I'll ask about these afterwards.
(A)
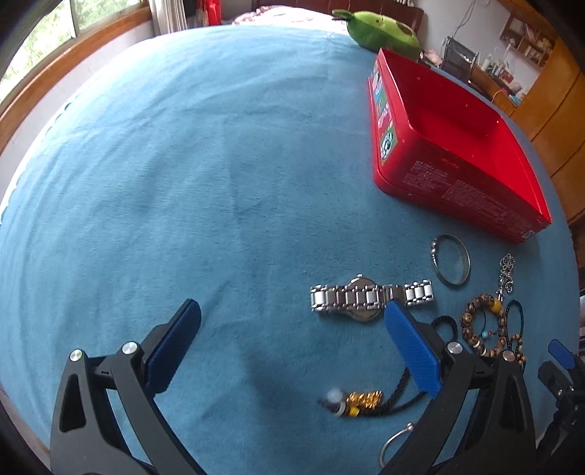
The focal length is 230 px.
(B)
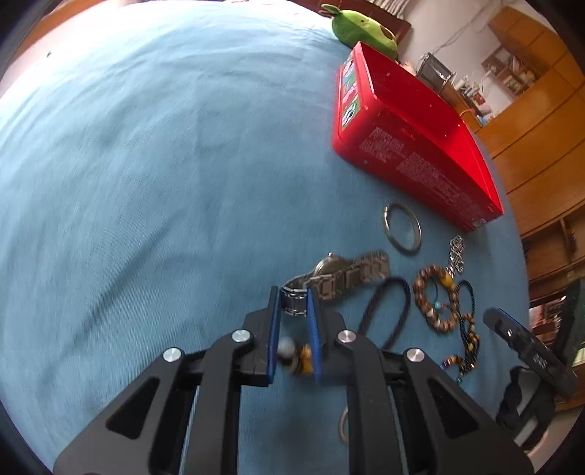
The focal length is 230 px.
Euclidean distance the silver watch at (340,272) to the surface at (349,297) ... 3.2 cm
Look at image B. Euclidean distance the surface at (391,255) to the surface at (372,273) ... 4.0 cm
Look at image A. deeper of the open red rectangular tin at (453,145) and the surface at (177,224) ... The open red rectangular tin at (453,145)
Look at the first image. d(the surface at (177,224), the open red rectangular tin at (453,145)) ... 35.1 cm
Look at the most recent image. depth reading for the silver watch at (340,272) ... 12.9 cm
